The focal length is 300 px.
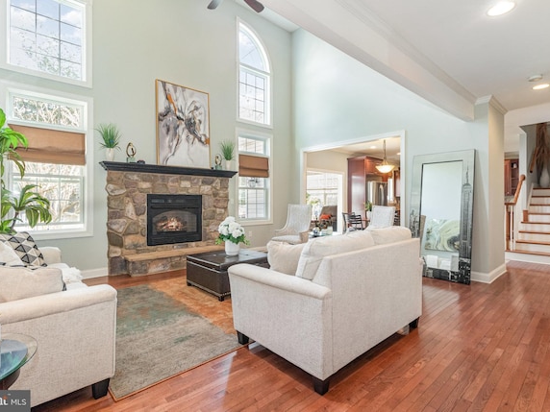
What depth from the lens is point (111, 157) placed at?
181 inches

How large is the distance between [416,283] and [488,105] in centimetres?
328

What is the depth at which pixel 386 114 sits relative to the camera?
5.48m

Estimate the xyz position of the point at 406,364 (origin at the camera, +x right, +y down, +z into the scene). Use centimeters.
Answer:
(94, 113, 216)

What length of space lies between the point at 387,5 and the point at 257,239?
522 centimetres

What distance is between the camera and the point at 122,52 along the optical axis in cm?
483

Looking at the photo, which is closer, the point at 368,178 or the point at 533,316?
the point at 533,316

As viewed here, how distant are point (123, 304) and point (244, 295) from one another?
5.90 ft

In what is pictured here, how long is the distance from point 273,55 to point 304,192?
3.33 meters

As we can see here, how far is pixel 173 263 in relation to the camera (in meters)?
5.00

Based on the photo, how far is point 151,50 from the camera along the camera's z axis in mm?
5144

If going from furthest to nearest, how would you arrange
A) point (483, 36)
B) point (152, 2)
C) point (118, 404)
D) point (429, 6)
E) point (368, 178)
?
point (368, 178) → point (152, 2) → point (483, 36) → point (429, 6) → point (118, 404)

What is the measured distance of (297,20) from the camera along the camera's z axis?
6.62ft

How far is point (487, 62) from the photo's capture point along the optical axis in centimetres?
327

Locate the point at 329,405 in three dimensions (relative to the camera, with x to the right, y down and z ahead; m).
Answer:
(0.31, 1.14, 1.72)

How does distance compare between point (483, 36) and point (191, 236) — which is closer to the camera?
point (483, 36)

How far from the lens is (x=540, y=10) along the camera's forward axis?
237cm

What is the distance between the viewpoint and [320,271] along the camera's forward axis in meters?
1.85

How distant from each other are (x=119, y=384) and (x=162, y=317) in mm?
1069

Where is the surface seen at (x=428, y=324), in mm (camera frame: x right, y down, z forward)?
(1462, 1127, 2891)

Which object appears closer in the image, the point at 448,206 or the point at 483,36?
the point at 483,36

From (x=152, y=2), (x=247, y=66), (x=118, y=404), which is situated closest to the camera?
(x=118, y=404)

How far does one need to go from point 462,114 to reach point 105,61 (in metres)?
5.34
